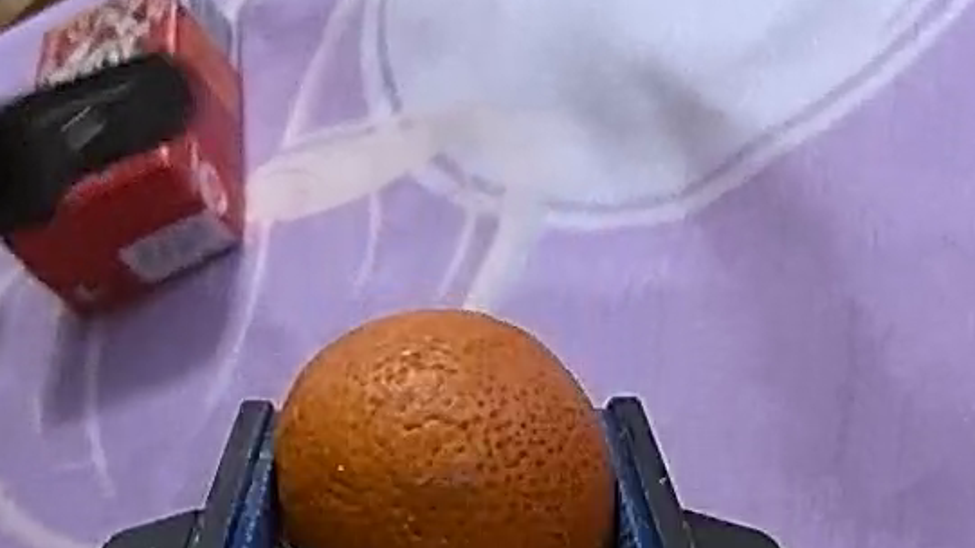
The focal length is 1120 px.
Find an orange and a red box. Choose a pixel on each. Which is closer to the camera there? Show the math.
Orange: at (442, 455), depth ≈ 10.0 cm
Red box: at (152, 219), depth ≈ 25.7 cm
Compare the depths: 10.0 < 25.7
Closer to the camera: orange
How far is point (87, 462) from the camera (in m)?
0.239
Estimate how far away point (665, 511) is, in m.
0.100
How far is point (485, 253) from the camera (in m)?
0.224
